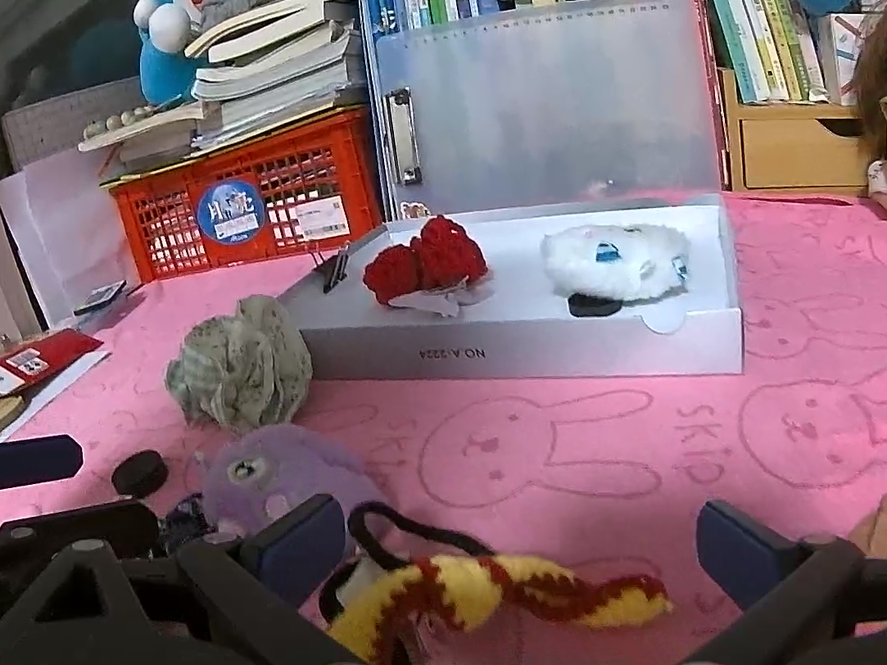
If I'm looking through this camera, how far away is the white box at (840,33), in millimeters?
474 millimeters.
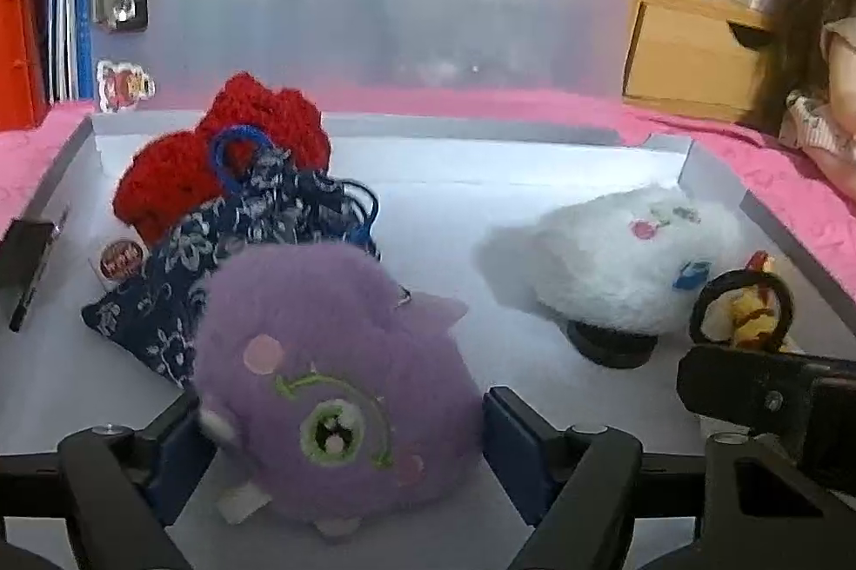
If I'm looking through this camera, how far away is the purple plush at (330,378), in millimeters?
142 millimeters.
